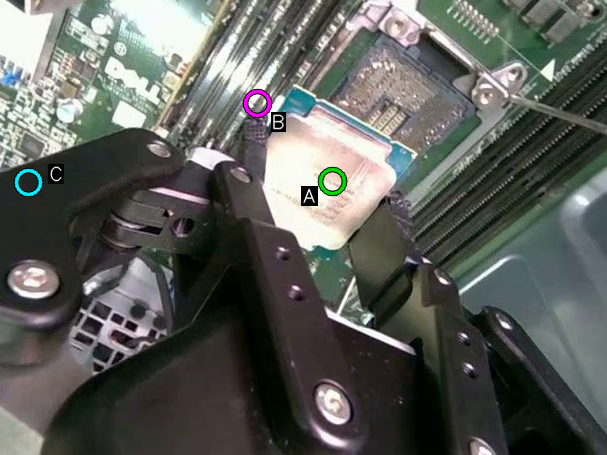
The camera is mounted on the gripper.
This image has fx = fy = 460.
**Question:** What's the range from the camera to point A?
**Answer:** 147 mm

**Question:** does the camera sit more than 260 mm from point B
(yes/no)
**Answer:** No

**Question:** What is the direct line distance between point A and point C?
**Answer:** 92 mm

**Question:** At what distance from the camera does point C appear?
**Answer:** 73 mm

